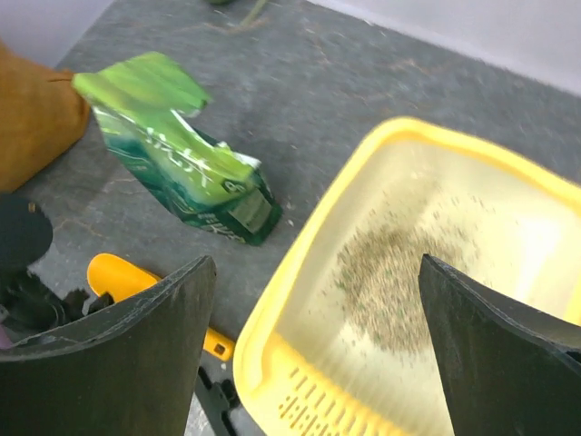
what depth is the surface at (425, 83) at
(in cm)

56.4 cm.

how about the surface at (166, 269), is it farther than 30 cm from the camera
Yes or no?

Yes.

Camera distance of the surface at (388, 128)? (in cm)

37.4 cm.

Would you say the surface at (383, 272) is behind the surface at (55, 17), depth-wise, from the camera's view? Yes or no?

No.

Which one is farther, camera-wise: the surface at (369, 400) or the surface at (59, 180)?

The surface at (59, 180).

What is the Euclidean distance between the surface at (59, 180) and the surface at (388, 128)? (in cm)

57.6 cm.

